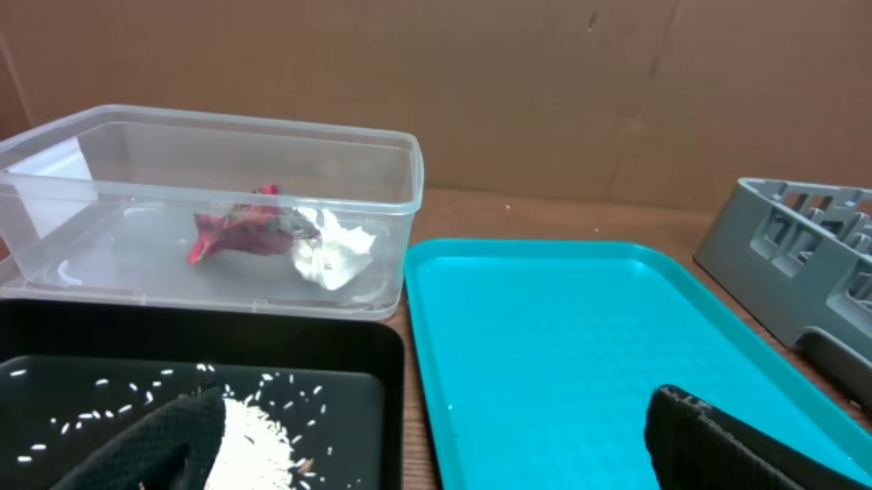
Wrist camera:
Question: how far the teal tray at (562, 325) from gripper fingers
Answer: around 313 millimeters

